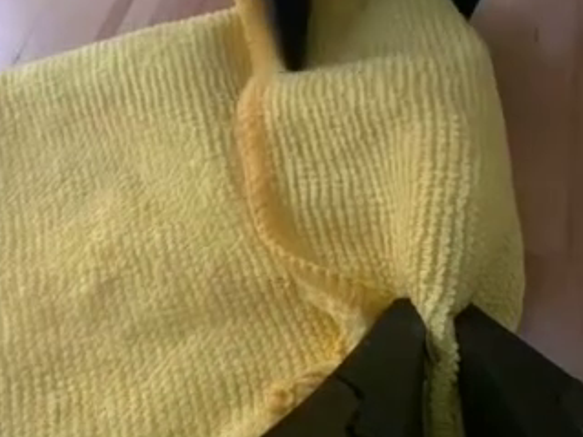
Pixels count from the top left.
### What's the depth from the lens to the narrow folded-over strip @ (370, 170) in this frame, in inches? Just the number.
4.5

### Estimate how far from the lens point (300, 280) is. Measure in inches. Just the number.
4.4

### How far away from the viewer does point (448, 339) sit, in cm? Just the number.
9.0

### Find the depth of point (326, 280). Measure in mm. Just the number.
111

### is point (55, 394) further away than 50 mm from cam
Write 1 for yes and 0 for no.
1

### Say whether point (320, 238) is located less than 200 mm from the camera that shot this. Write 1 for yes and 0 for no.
1

